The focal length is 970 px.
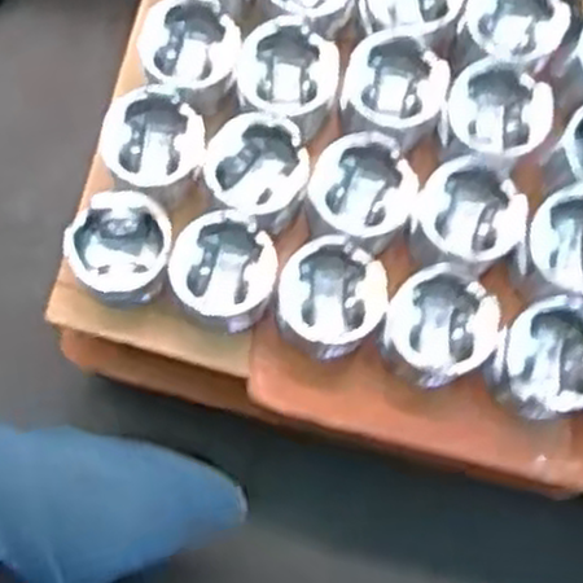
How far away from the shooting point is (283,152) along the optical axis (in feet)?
3.660

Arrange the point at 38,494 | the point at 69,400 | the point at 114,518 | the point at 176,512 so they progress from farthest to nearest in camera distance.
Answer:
the point at 69,400 > the point at 176,512 > the point at 114,518 > the point at 38,494

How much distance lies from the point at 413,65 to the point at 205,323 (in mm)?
379

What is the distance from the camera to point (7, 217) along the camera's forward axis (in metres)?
1.477

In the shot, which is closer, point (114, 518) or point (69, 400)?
point (114, 518)

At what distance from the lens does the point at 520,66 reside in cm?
111.8

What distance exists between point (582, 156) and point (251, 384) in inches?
17.70

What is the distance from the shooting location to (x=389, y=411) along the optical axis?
110.2cm

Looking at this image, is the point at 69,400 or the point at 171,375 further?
the point at 69,400

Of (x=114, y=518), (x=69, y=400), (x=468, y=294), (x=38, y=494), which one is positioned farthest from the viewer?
(x=69, y=400)

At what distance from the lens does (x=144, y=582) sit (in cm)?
136.5

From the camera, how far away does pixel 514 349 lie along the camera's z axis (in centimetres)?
105.1

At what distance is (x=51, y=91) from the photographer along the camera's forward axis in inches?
59.84

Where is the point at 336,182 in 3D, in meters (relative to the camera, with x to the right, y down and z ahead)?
(0.048, -0.120, 1.083)

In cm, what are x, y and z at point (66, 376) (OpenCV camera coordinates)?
(-33.3, 12.6, 141.4)

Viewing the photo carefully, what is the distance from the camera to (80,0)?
1533 millimetres

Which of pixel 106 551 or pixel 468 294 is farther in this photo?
pixel 468 294

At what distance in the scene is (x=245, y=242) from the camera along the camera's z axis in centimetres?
109.8

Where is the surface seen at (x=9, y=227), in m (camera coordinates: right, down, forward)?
(-0.435, -0.099, 1.472)

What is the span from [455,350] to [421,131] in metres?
0.274

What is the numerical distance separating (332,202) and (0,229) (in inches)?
24.11

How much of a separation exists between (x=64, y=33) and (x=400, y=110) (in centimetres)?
65.5

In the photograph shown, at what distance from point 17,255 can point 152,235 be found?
460 millimetres
